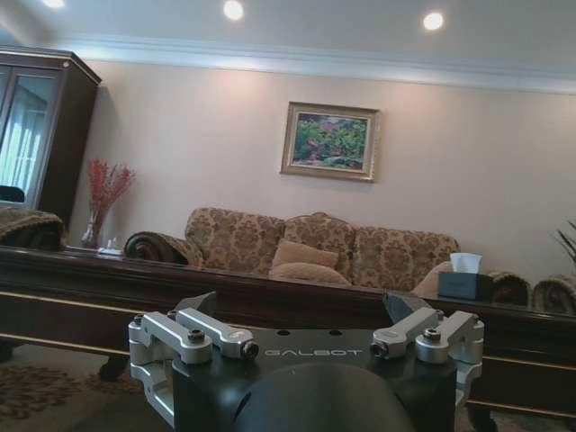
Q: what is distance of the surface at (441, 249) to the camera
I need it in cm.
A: 250.4 cm
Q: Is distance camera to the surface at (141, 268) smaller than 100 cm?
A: Yes
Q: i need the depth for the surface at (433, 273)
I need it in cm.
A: 219.6 cm
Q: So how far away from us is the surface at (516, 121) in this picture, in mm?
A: 2963 mm
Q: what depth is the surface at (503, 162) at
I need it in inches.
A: 114.5 in
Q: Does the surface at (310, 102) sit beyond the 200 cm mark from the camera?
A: Yes
